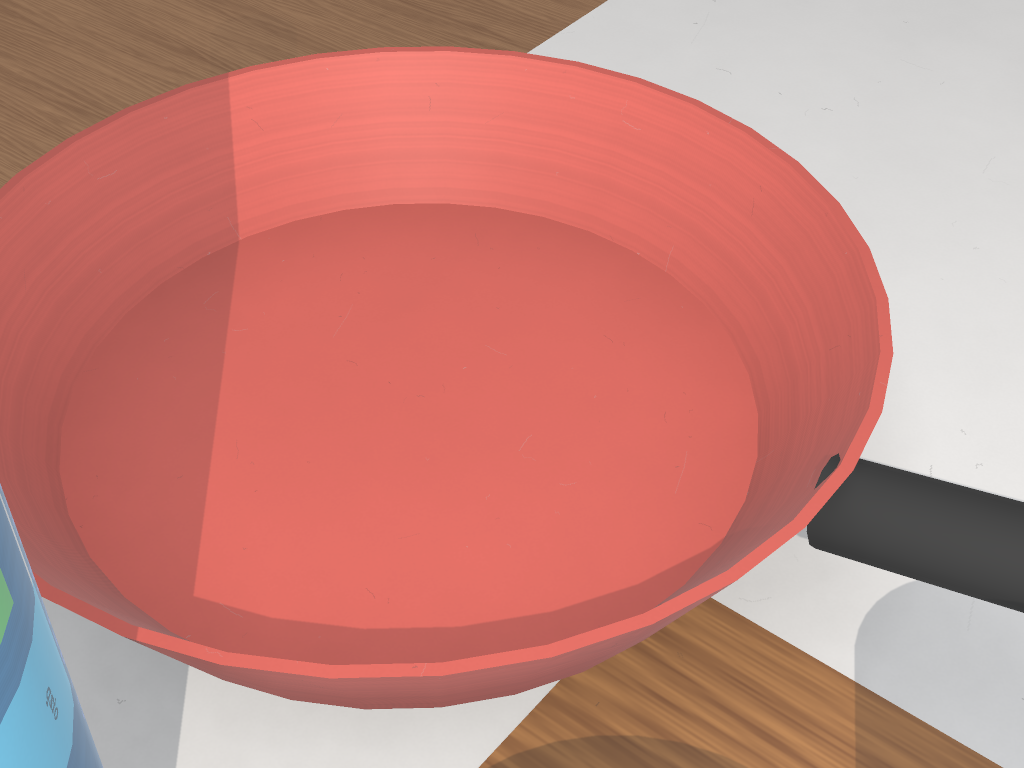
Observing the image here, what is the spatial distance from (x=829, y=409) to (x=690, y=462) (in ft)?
0.134

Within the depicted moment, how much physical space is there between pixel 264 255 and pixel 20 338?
0.083 m

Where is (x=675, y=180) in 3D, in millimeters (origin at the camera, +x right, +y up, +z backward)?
(49, 61, -410)

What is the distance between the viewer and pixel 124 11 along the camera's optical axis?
1.956 meters

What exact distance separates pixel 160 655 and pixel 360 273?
0.142 metres

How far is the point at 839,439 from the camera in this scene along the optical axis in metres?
0.311

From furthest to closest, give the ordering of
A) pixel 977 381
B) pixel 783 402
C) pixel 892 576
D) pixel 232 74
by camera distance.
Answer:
pixel 232 74 > pixel 977 381 > pixel 783 402 > pixel 892 576

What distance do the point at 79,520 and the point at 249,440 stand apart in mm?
47

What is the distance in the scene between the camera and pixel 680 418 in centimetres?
36.5

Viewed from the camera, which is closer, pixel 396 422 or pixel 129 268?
pixel 396 422

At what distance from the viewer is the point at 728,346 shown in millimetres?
387

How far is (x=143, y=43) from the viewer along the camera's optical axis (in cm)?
188.7

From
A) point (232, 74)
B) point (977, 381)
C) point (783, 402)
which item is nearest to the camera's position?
point (783, 402)

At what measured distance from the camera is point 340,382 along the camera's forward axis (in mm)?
376

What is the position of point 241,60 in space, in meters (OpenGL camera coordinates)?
(-0.366, 0.438, -1.853)

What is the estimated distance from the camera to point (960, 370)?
38.7 cm

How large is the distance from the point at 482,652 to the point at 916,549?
0.098 meters

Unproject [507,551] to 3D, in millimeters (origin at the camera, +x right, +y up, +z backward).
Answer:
(-1, -41, -331)

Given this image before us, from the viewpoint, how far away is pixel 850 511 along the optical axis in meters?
0.290

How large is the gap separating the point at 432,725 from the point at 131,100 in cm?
161.2

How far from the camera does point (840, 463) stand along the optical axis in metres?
0.296

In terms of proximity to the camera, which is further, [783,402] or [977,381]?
[977,381]
